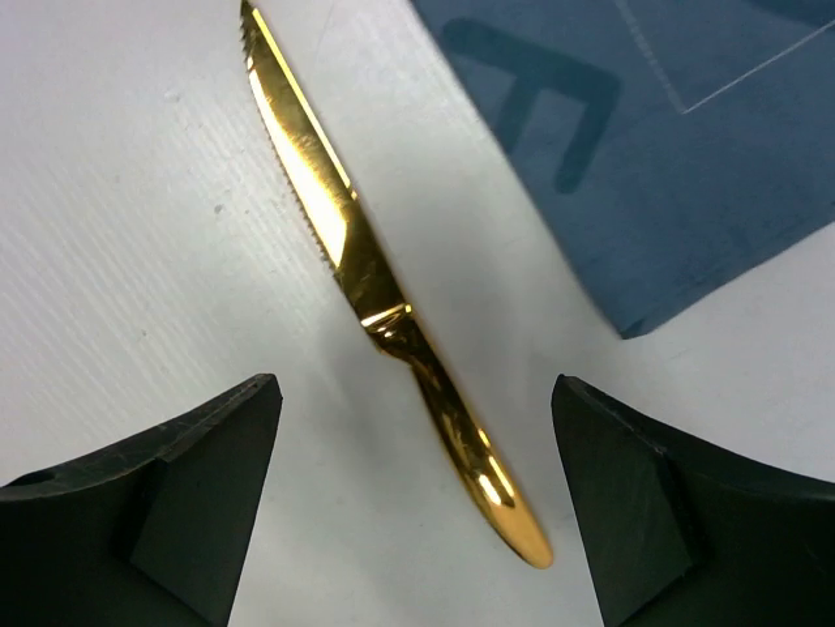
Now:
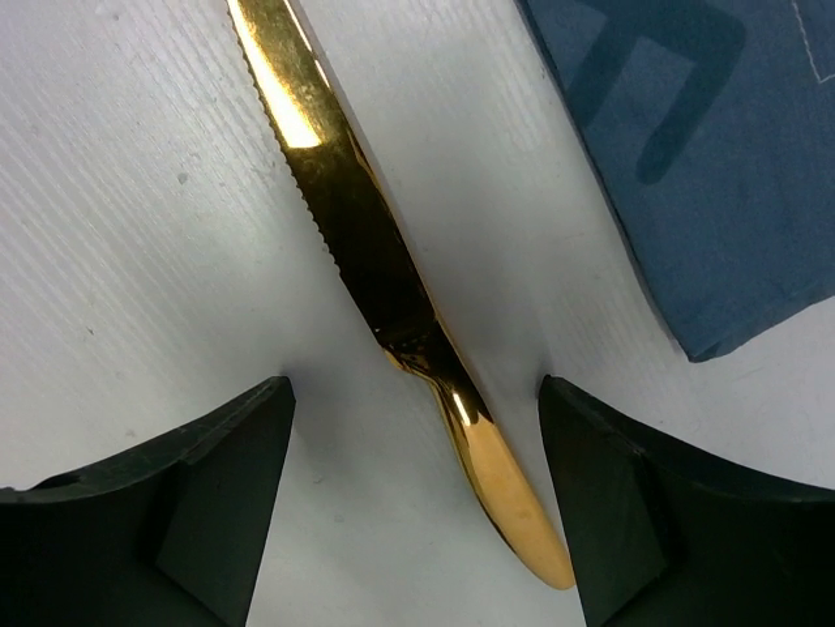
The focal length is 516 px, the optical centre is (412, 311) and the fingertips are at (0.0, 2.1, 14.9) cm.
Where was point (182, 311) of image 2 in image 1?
[213, 313]
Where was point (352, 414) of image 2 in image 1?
[348, 399]
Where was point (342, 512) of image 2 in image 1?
[342, 495]
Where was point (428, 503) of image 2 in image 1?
[419, 485]
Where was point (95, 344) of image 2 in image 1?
[147, 343]
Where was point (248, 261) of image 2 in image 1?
[264, 271]
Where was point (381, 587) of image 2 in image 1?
[380, 572]
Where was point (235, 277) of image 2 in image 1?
[254, 284]
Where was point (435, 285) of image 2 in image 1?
[408, 282]
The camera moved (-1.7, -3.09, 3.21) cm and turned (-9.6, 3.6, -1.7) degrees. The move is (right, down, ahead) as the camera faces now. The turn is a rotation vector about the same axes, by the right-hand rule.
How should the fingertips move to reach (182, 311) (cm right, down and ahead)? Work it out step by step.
In image 1: (213, 313)
Lens distortion: small
Without the rotation = (213, 313) rotated by (9.6, -3.6, 1.7) degrees = (173, 218)
Shift in y = 218 - 311 = -93 px
Pixels from centre = 218 - 311 = -93 px
Depth = (focal length · move down - pixels from centre · move ahead) / shift = (516 · (-3.09) - (-93) · 3.21) / (-93) = (-1594.44 - (-298.53)) / (-93) = -1295.91 / (-93) = 13.9 cm
Right of the camera = (x - centre x) · depth / focal length = (182 - 412) · 13.9 / 516 = -6.2 cm
Down from the camera = (y - centre y) · depth / focal length = (311 - 311) · 13.9 / 516 = 0.0 cm
From the fingertips = (right, down, depth) - fingertips = (-6.2, 0.0, 13.9) - (0.0, 2.1, 14.9) = (-6.2, -2.1, -1.0) cm
If I closed now, would that point be between the fingertips? no
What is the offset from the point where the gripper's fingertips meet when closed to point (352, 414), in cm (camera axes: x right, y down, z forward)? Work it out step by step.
In image 1: (348, 399)
Lens distortion: small
Without the rotation = (348, 399) rotated by (9.6, -3.6, 1.7) degrees = (315, 310)
Shift in y = 310 - 414 = -104 px
Pixels from centre = 310 - 311 = -1 px
Depth = (focal length · move down - pixels from centre · move ahead) / shift = (516 · (-3.09) - (-1) · 3.21) / (-104) = (-1594.44 - (-3.21)) / (-104) = -1591.23 / (-104) = 15.3 cm
Right of the camera = (x - centre x) · depth / focal length = (352 - 412) · 15.3 / 516 = -1.8 cm
Down from the camera = (y - centre y) · depth / focal length = (414 - 311) · 15.3 / 516 = 3.1 cm
From the fingertips = (right, down, depth) - fingertips = (-1.8, 3.1, 15.3) - (0.0, 2.1, 14.9) = (-1.8, 1.0, 0.4) cm
If I closed now, would that point be between the fingertips? yes
